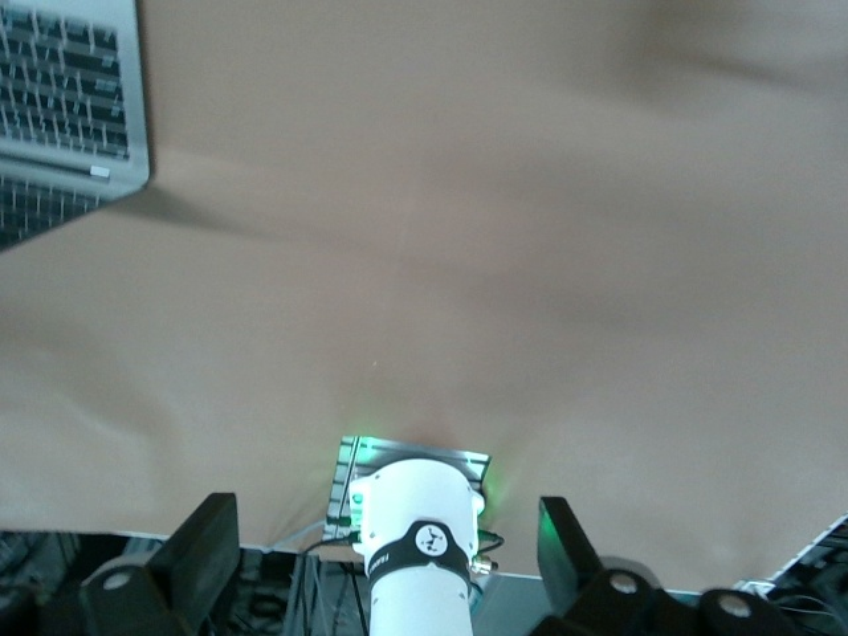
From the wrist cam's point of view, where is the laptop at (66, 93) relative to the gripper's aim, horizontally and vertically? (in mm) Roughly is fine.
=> Move the gripper 276 mm to the left and 212 mm up.
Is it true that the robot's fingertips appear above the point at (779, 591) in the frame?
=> Yes.
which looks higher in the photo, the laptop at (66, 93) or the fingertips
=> The laptop at (66, 93) is higher in the photo.
